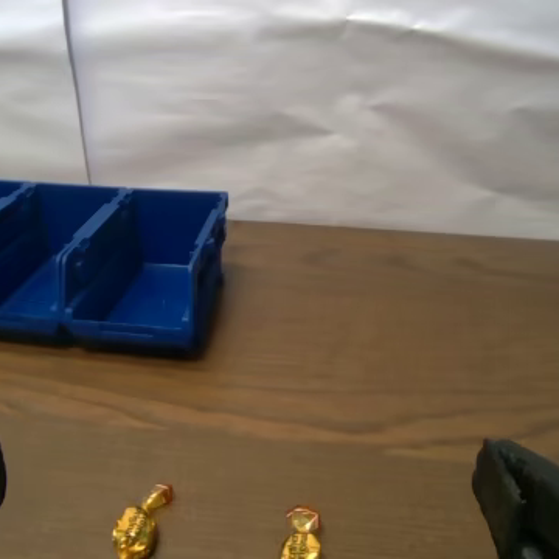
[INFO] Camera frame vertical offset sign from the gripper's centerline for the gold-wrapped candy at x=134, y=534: Down
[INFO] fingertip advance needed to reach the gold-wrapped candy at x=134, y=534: 9.1 centimeters
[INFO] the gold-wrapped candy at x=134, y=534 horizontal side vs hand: Left
